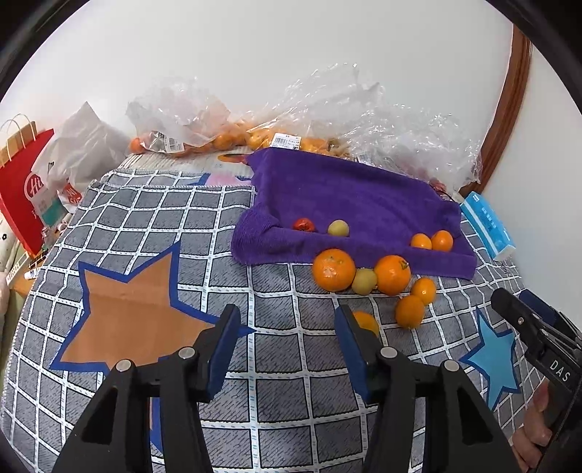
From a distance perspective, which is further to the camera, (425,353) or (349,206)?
(349,206)

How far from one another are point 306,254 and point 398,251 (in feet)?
0.342

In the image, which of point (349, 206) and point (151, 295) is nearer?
point (151, 295)

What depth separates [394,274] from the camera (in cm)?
20.6

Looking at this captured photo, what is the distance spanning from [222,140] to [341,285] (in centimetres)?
33.7

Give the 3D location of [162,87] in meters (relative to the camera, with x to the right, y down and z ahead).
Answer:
(-0.178, -0.235, 0.216)

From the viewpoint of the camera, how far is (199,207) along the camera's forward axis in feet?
0.851

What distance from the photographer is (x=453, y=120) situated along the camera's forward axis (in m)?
0.252

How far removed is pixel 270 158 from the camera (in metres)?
0.308

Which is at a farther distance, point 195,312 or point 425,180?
point 425,180

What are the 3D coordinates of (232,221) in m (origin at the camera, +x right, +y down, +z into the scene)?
(-0.061, -0.036, 0.245)

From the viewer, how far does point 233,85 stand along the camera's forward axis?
1.199ft

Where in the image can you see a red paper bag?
[22, 182]

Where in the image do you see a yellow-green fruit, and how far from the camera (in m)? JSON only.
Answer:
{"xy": [338, 228], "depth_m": 0.248}

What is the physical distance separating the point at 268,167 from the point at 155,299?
0.717ft

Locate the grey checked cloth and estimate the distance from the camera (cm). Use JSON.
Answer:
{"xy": [145, 233], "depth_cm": 22.1}

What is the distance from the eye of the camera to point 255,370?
148 mm

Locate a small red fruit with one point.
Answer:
(303, 225)

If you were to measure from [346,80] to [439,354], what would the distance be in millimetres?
444

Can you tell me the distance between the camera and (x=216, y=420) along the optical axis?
0.384 ft

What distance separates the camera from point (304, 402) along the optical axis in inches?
5.37

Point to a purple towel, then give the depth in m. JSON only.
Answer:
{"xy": [349, 196], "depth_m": 0.337}
